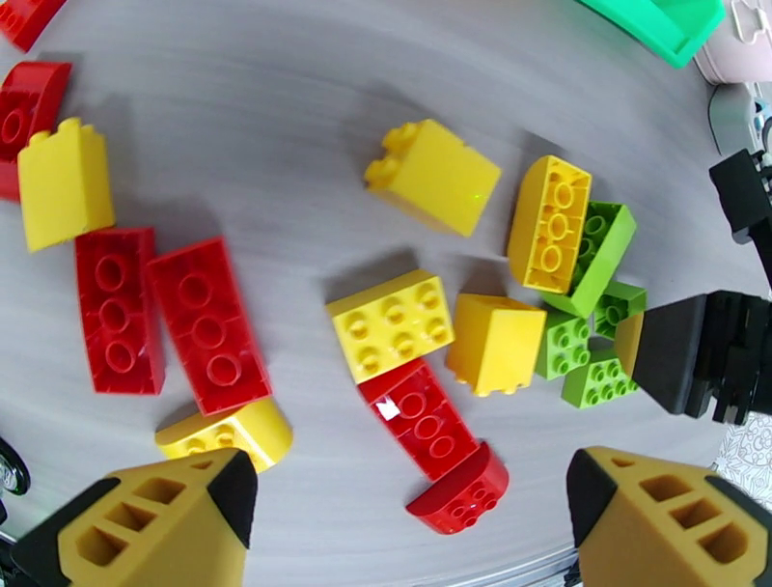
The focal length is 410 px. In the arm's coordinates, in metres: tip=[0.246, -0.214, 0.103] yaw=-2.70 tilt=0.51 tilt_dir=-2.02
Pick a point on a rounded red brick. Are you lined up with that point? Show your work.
Rounded red brick: pixel (457, 495)
Where the gripper would land: (315, 360)
Offset right in the image ≈ 0.069 m
Offset up in the image ≈ -0.086 m
Image right, in the arm's axes = (cos(yaw), sin(yaw)) = (cos(-2.70), sin(-2.70)) = (-0.904, -0.427)
Image up, in the arm's axes = (-sin(yaw), cos(yaw)) = (0.427, -0.904)
Move = offset right × image right + offset up × image up = 0.069 × (-0.904, -0.427) + (-0.086) × (0.427, -0.904) = (-0.099, 0.048) m
Target = tip + move = (0.246, -0.214) + (-0.099, 0.048) = (0.147, -0.166) m
Distance to move = √((-0.099)² + 0.048²) = 0.110 m
Lined up (within 0.02 m)? 0.110 ≥ 0.02, so no
